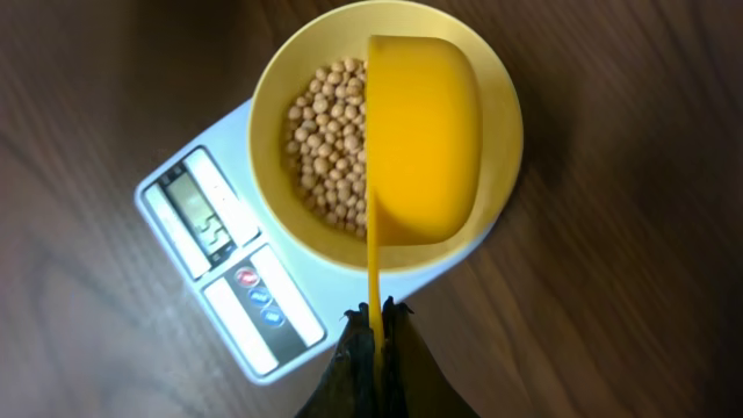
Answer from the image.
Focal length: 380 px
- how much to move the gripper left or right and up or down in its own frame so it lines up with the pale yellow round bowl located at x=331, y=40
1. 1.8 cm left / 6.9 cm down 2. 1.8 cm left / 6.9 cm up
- 2. 1.8 cm left / 6.9 cm up
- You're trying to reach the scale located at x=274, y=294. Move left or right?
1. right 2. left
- 2. left
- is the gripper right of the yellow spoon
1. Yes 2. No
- 2. No
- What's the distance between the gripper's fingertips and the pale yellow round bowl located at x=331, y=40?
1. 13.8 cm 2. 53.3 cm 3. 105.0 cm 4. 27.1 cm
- 1. 13.8 cm
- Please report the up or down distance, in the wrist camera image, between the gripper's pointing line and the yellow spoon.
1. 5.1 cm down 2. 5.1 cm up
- 2. 5.1 cm up
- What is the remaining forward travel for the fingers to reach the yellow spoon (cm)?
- 2.5 cm
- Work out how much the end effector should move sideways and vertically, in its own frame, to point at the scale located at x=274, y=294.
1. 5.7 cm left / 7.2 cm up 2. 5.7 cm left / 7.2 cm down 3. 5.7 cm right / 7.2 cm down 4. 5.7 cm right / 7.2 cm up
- 2. 5.7 cm left / 7.2 cm down
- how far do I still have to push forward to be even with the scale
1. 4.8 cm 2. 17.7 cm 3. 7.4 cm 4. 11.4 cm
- 4. 11.4 cm
